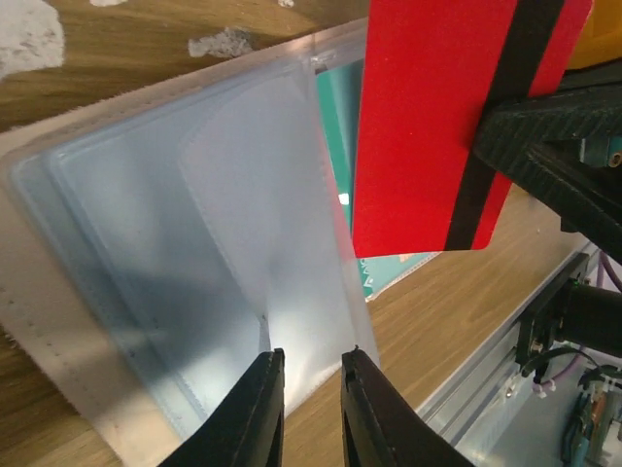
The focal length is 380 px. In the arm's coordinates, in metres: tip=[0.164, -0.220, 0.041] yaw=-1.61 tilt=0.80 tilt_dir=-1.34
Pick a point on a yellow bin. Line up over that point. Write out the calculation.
Yellow bin: pixel (599, 46)
Where the gripper would land: (237, 330)
Gap right in the picture ≈ 0.209 m
Gap up in the picture ≈ 0.103 m
Picture right, in the arm's axes = (cos(yaw), sin(yaw)) = (cos(-1.61), sin(-1.61)) = (-0.039, -0.999)
Picture up, in the arm's axes = (-sin(yaw), cos(yaw)) = (0.999, -0.039)
Move = gap right × picture right + gap up × picture up = 0.209 × (-0.039, -0.999) + 0.103 × (0.999, -0.039) = (0.095, -0.213) m
New position = tip + move = (0.164, -0.220) + (0.095, -0.213) = (0.259, -0.433) m
Length of the move = √(0.095² + (-0.213)²) = 0.233 m
Already lined up (within 0.02 m)? 0.233 ≥ 0.02, so no
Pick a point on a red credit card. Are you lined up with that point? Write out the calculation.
Red credit card: pixel (443, 58)
Where the gripper would land: (237, 330)
Gap right in the picture ≈ 0.047 m
Gap up in the picture ≈ 0.078 m
Picture right, in the arm's axes = (cos(yaw), sin(yaw)) = (cos(-1.61), sin(-1.61)) = (-0.039, -0.999)
Picture up, in the arm's axes = (-sin(yaw), cos(yaw)) = (0.999, -0.039)
Move = gap right × picture right + gap up × picture up = 0.047 × (-0.039, -0.999) + 0.078 × (0.999, -0.039) = (0.076, -0.050) m
New position = tip + move = (0.164, -0.220) + (0.076, -0.050) = (0.240, -0.270) m
Length of the move = √(0.076² + (-0.050)²) = 0.091 m
Lined up (within 0.02 m)? 0.091 ≥ 0.02, so no
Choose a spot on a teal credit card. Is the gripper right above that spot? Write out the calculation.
Teal credit card: pixel (337, 83)
Where the gripper would land: (237, 330)
Gap right in the picture ≈ 0.035 m
Gap up in the picture ≈ 0.073 m
Picture right, in the arm's axes = (cos(yaw), sin(yaw)) = (cos(-1.61), sin(-1.61)) = (-0.039, -0.999)
Picture up, in the arm's axes = (-sin(yaw), cos(yaw)) = (0.999, -0.039)
Move = gap right × picture right + gap up × picture up = 0.035 × (-0.039, -0.999) + 0.073 × (0.999, -0.039) = (0.072, -0.038) m
New position = tip + move = (0.164, -0.220) + (0.072, -0.038) = (0.236, -0.258) m
Length of the move = √(0.072² + (-0.038)²) = 0.081 m
Lined up (within 0.02 m)? 0.081 ≥ 0.02, so no
